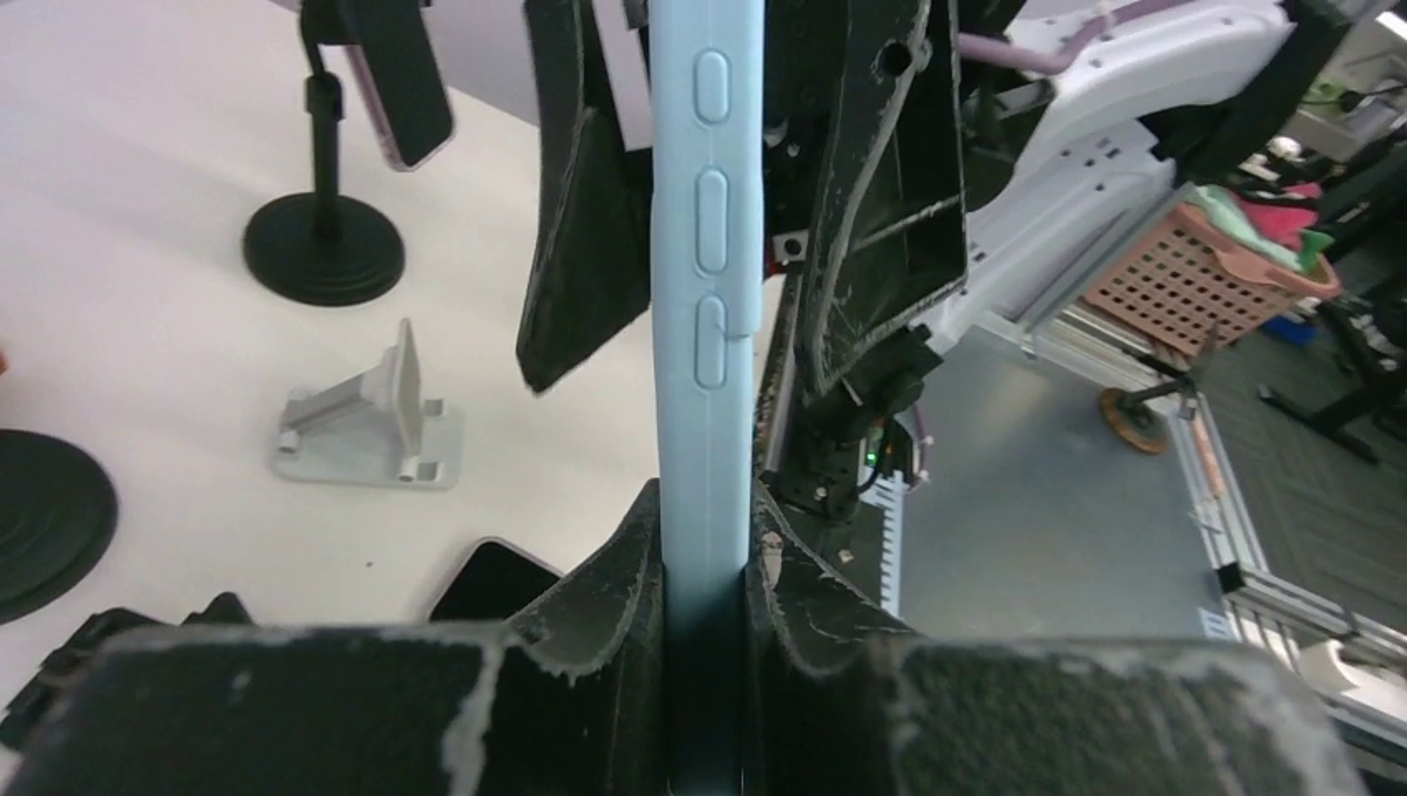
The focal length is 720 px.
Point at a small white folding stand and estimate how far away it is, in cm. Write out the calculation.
Pixel: (364, 435)
Endpoints: (291, 397), (447, 406)
Size in pixels = sqrt((447 - 291)^2 + (406 - 397)^2) = 156 px
True size ≈ 9.8 cm
Depth = focal length * true size / size in pixels = 720 * 9.8 / 156 = 45.2 cm
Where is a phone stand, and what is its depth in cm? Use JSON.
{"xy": [324, 249], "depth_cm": 54.1}
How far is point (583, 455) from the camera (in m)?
0.53
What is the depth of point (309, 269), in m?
0.53
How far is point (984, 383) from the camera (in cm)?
78.5
